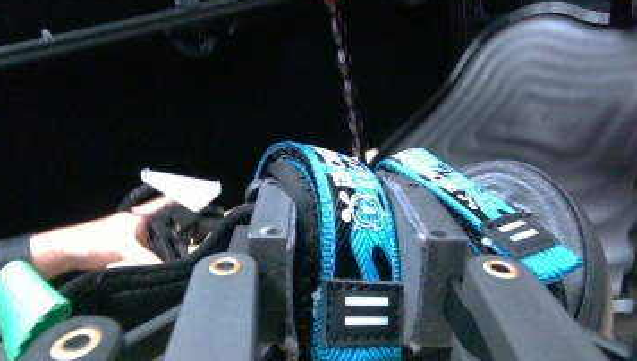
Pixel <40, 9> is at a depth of 939 mm.
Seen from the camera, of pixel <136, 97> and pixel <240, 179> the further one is pixel <240, 179>.
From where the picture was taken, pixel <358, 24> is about 1355 mm away.
